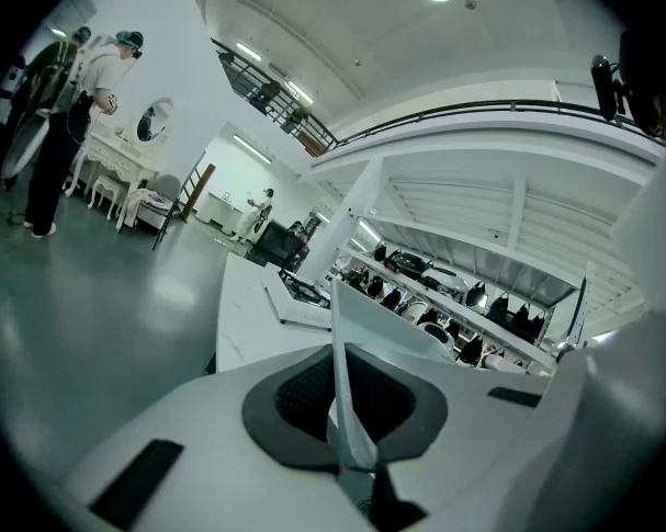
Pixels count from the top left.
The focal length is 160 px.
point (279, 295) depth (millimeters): 544
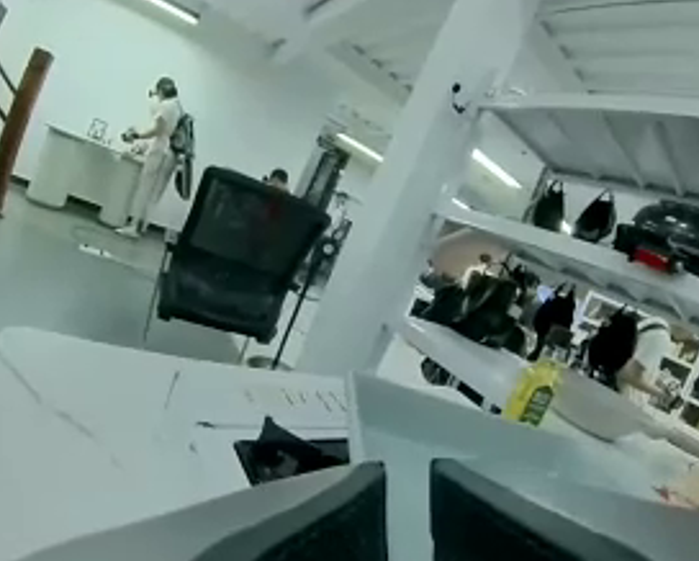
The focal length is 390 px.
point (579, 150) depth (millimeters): 1290
